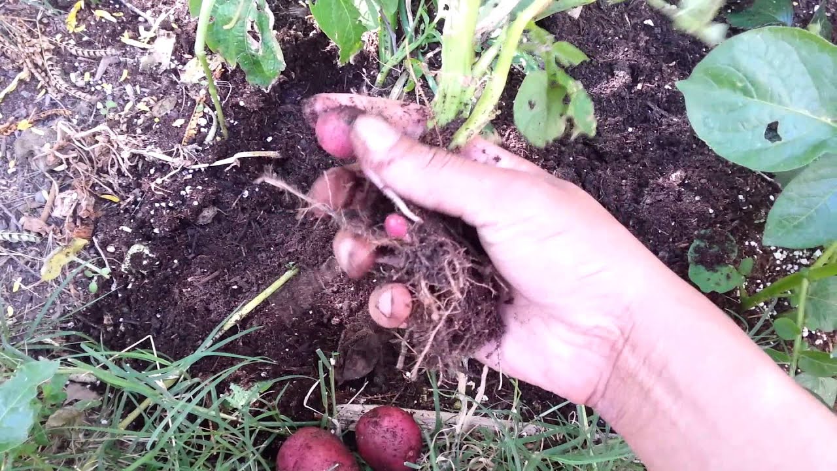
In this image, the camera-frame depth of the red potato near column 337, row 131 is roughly 28cm.
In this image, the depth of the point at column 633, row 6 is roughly 39cm.
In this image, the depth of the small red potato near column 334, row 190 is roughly 30cm.
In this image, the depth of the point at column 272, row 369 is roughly 34cm.
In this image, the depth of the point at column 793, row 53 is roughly 24cm.
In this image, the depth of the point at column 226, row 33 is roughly 30cm.
